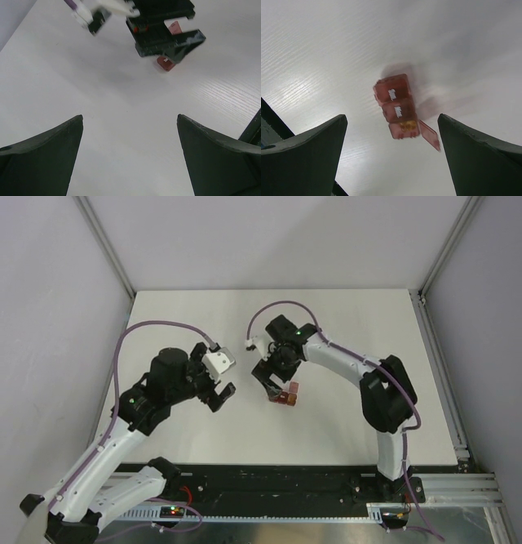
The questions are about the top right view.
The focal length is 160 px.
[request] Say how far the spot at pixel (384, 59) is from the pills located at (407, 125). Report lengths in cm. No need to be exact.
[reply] 9 centimeters.
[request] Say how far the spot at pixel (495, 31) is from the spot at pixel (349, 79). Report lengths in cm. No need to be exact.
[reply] 18 centimeters.
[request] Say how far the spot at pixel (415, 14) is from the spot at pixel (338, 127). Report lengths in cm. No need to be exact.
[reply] 14 centimeters.
